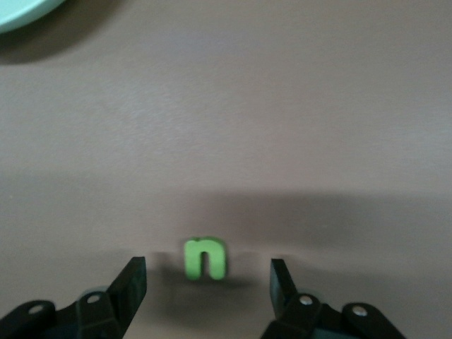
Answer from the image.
How far do the arm's fingertips sit from the blue plate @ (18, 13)? [millimetres] No need to be exact. Answer: 177 millimetres
